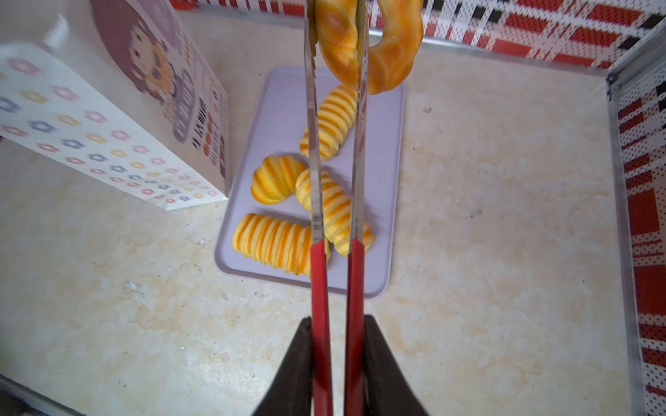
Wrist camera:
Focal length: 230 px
Along the tool axis, the tray at pixel (x=382, y=172) sits beyond the tool tip by 307 mm.
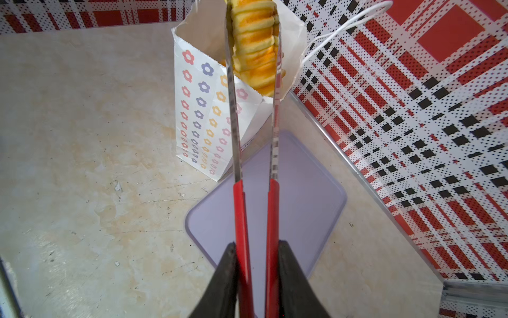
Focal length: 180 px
Along the tool axis, the flat lilac tray at pixel (x=302, y=192) sits beyond the tool tip by 319 mm.
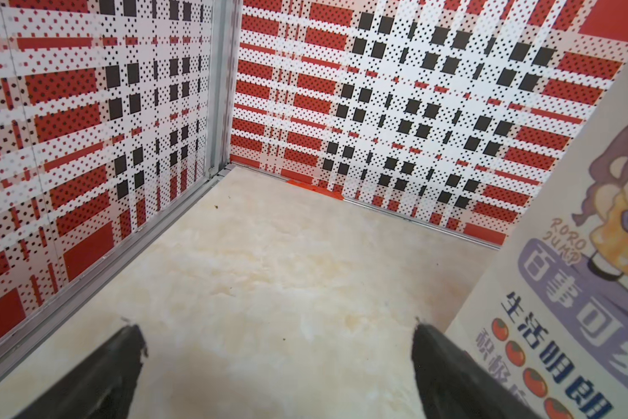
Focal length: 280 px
Along the tool axis, the paper bag at pixel (x=590, y=279) sits beyond the tool tip by 54 mm.
